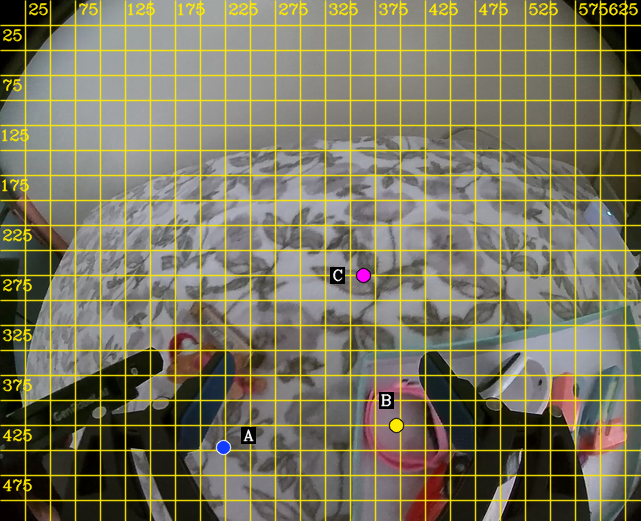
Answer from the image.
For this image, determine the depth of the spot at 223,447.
148 millimeters.
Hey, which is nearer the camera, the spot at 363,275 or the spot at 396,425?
The spot at 396,425.
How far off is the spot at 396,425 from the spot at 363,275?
118 millimeters.
